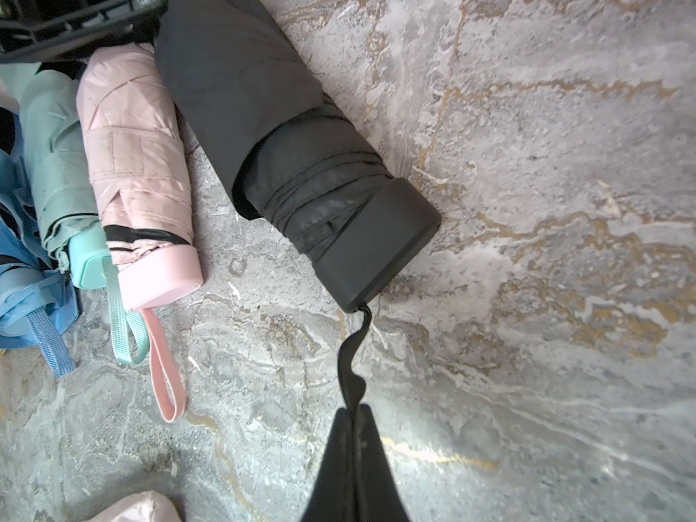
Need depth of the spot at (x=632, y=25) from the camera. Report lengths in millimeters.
About 101 millimeters

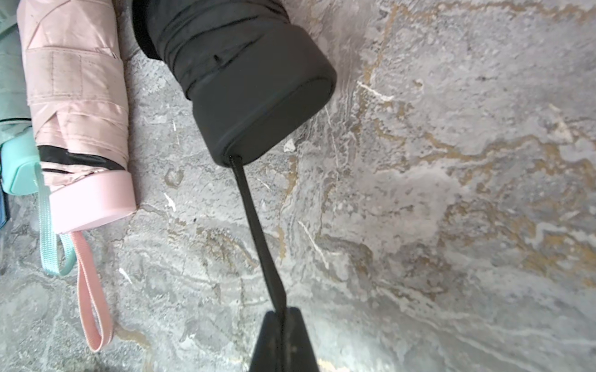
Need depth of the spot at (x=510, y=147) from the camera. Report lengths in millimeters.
About 115 millimeters

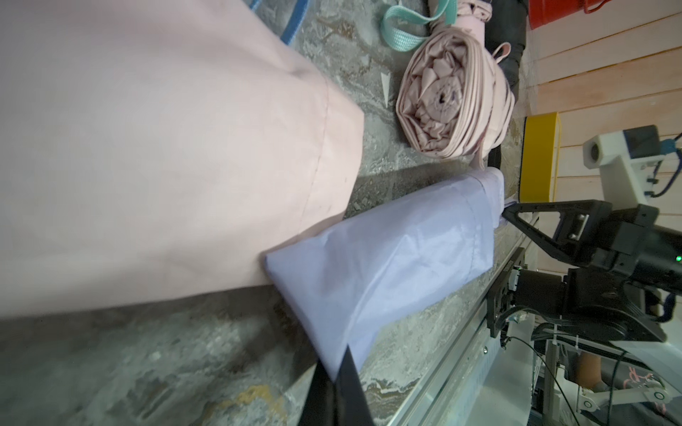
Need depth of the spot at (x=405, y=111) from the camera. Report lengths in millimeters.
About 151 millimeters

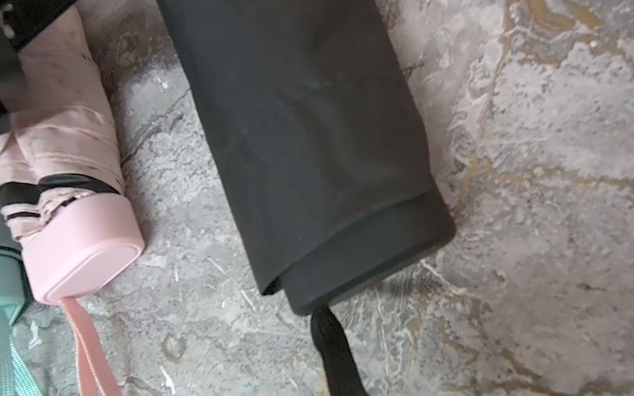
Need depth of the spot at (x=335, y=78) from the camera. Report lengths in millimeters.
About 123 millimeters

